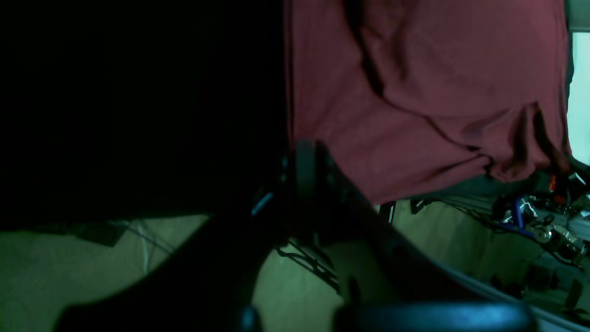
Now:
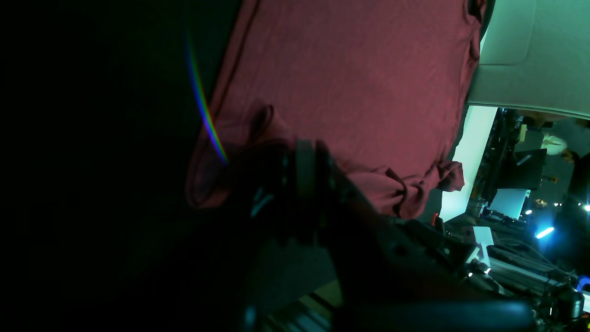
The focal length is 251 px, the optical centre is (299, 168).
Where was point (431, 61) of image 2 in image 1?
out of view
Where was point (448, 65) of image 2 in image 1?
out of view
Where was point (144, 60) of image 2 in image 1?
out of view
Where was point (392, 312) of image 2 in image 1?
on the gripper
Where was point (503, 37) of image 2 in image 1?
out of view
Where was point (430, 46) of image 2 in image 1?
out of view
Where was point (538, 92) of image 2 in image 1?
out of view
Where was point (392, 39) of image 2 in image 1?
out of view
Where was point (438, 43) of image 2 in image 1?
out of view
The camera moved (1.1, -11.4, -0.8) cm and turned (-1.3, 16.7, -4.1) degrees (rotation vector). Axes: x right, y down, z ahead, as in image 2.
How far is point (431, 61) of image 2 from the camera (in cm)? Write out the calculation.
Same point in image 1: out of view, so can't triangulate
Depth ≈ 39.1 cm
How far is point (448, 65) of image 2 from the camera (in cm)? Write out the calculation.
Same point in image 1: out of view, so can't triangulate
Depth ≈ 46.1 cm
